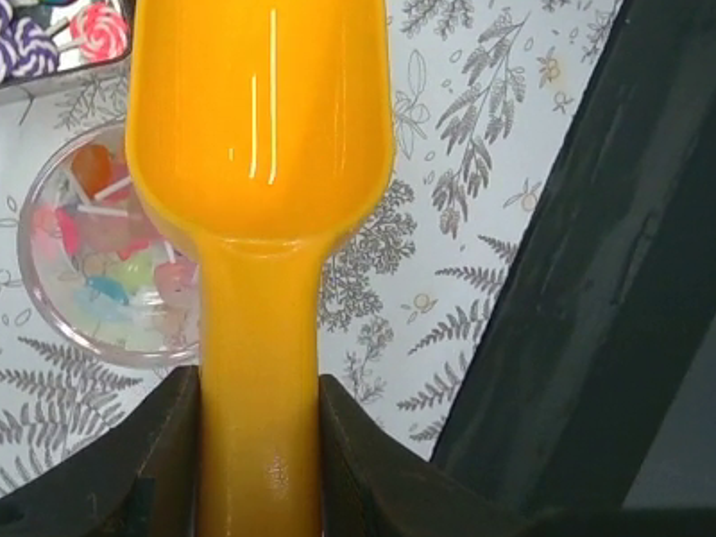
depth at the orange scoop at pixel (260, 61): 159 millimetres
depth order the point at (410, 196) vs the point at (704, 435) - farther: the point at (704, 435)
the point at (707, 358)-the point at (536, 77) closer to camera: the point at (536, 77)
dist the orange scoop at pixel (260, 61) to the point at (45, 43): 175 millimetres
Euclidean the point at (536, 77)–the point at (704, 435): 229 millimetres
